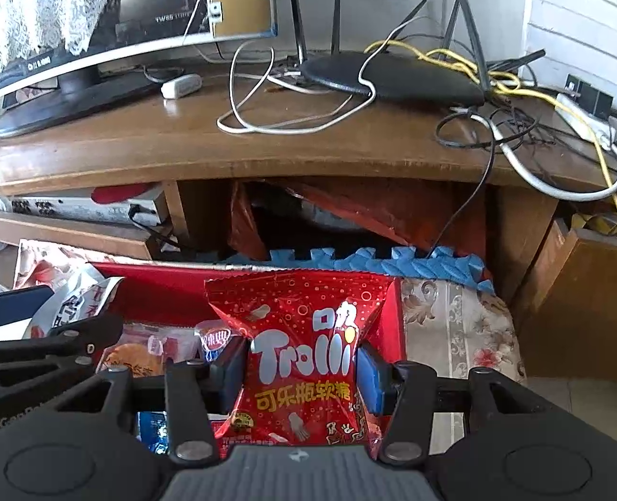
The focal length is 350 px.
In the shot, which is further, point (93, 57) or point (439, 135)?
point (93, 57)

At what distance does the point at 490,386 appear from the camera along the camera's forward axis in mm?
79

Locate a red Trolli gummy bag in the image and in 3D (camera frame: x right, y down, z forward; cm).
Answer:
(302,347), at (-0.2, 3.7, 13.2)

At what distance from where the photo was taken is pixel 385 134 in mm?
318

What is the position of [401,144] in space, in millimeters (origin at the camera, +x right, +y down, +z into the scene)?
(84, -96, 303)

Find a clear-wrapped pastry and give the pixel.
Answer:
[133,356]

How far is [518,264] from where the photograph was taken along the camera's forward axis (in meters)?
0.403

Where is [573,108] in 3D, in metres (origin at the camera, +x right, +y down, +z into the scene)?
(0.387, -0.211, 0.380)

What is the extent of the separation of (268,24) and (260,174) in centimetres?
25.1

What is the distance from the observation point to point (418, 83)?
368 millimetres

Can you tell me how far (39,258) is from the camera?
0.385m

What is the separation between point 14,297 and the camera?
14.9 cm

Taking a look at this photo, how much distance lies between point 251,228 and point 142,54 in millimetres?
548

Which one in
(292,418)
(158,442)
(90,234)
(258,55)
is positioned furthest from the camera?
(258,55)

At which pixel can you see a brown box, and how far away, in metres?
(600,309), 0.287 metres

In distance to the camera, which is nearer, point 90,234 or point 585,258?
point 585,258

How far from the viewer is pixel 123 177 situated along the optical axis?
0.302 m

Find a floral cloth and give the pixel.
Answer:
(457, 328)

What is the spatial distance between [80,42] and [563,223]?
0.713 metres

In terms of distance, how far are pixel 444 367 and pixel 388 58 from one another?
38.7 cm

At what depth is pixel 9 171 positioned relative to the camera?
345mm
